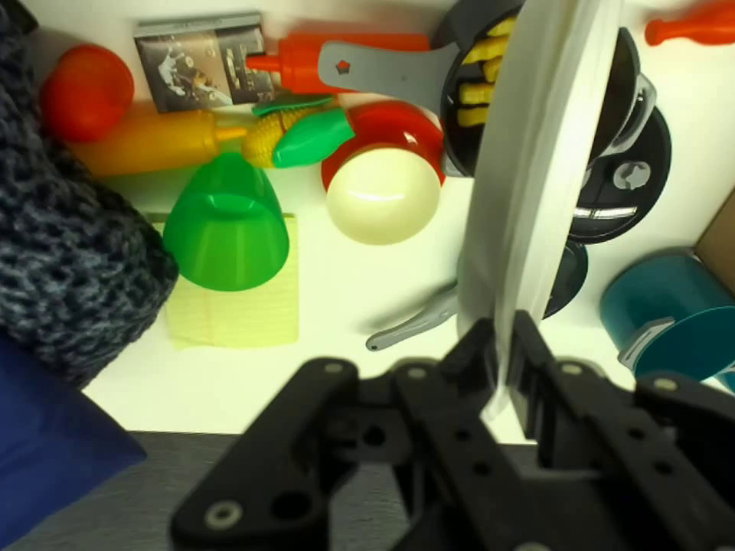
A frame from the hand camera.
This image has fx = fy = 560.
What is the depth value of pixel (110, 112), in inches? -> approximately 13.3 in
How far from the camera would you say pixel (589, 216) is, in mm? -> approximately 455 mm
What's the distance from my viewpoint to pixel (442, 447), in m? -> approximately 0.091 m
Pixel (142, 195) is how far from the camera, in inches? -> approximately 16.6 in
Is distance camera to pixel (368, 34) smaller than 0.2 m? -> nope
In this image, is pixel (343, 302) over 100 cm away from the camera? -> nope
